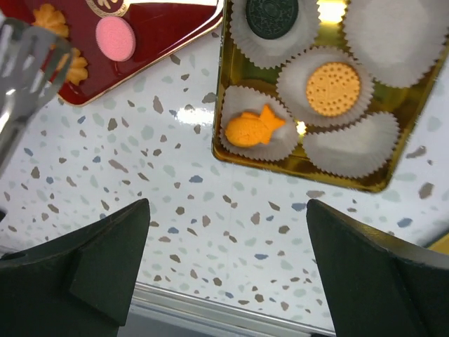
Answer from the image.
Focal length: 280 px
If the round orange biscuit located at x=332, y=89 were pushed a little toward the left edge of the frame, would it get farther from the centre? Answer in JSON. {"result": "no"}
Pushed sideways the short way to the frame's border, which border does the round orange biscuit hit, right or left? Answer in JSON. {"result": "right"}
